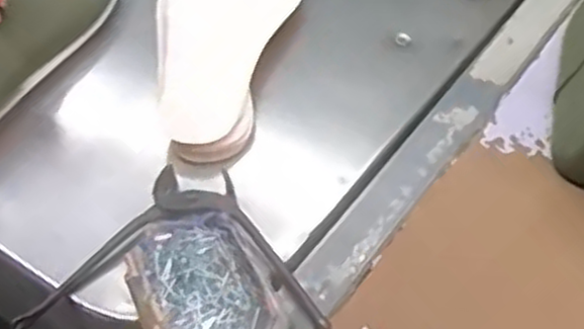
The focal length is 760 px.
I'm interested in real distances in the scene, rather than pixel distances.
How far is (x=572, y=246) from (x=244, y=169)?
9.84 inches

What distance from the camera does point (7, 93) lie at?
636 millimetres

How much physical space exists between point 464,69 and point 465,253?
0.189 m

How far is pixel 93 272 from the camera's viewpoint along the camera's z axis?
542mm

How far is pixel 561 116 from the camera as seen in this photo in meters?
0.575

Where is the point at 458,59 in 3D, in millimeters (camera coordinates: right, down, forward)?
(146, -92, 660)

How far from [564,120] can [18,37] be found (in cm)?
44.5

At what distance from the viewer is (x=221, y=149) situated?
0.601 m

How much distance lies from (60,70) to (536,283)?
430 mm

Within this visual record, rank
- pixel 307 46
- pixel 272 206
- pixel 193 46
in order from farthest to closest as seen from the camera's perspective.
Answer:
pixel 193 46, pixel 307 46, pixel 272 206

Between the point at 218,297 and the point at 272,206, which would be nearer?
the point at 218,297

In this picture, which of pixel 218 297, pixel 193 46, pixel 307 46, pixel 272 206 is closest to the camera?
pixel 218 297

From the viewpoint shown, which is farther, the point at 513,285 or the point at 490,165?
the point at 490,165

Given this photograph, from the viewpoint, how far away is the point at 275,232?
21.66 inches

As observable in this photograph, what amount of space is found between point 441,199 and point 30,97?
1.139 ft

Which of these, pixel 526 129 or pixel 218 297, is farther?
pixel 526 129

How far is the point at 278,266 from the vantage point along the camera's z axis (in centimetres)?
53.0

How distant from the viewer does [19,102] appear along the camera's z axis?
645 millimetres

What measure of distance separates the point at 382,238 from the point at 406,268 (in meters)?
0.029

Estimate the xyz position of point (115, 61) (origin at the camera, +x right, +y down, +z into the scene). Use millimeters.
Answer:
(-196, -115, 880)

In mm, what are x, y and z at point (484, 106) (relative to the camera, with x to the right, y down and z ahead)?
(158, -47, 616)

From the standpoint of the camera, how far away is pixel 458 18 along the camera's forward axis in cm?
69.6

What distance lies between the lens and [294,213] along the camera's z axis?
1.844 feet
